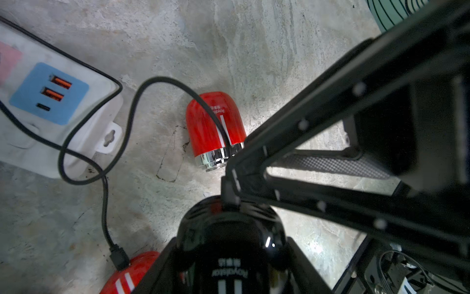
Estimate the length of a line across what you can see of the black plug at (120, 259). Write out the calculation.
True span ≈ 1.9 cm
Endpoints: (112, 246), (125, 268)
Apparent span = √((125 - 112)² + (268 - 246)²) = 26 px
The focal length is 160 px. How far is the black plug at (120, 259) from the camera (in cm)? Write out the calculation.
Depth = focal length · true span / apparent span = 160 · 1.9 / 26 = 11.7 cm
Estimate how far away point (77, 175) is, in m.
0.13
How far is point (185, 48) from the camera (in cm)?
18.9
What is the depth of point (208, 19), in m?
0.20
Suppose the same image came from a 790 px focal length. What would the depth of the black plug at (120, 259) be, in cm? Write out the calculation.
Depth = focal length · true span / apparent span = 790 · 1.9 / 26 = 57.7 cm
